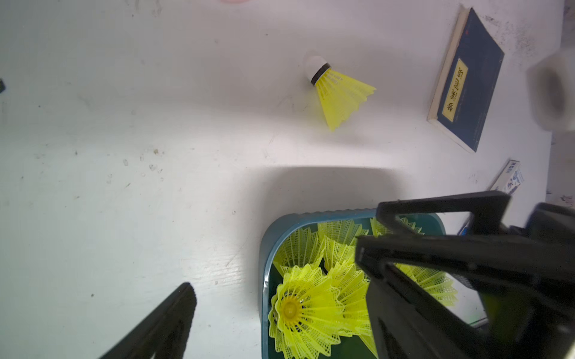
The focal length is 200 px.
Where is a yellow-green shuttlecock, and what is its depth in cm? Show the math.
Pixel: (342, 92)
Edges: (304, 64), (354, 110)
Span in the image = √((354 - 304)² + (110 - 64)²) = 68 px
True span ≈ 8.0 cm
Distance from the camera = focal length × true span / span in the image = 200 × 8.0 / 68 = 23.5 cm
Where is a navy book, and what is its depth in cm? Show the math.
Pixel: (474, 59)
Edges: (451, 137), (483, 25)
Span in the image = √((483 - 451)² + (137 - 25)²) = 116 px
True span ≈ 18.8 cm
Distance from the camera = focal length × true span / span in the image = 200 × 18.8 / 116 = 32.4 cm
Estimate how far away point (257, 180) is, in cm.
23.3
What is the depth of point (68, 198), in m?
0.178
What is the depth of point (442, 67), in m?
0.323
